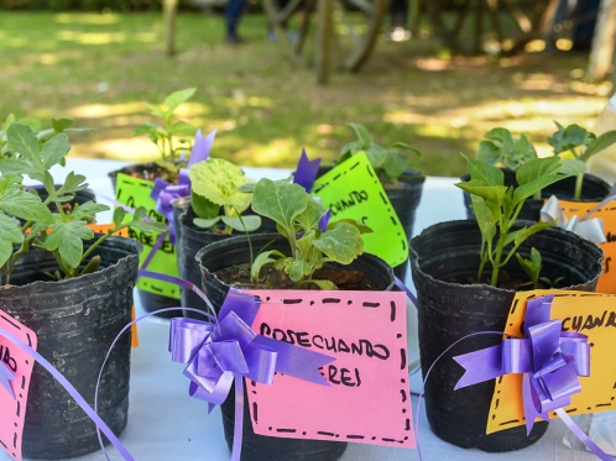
Under 1 m from the camera, the purple ribbon bow at (236,351)? Yes or no?
Yes
Next: the black plastic pot at (252,441) or the yellow cardboard tag at (615,235), which is closer to the camera?
The black plastic pot is the nearer one.
How far away does the green cardboard tag at (166,250) sit from the point where this was shot? In m, please.
Looks like 0.811 m.
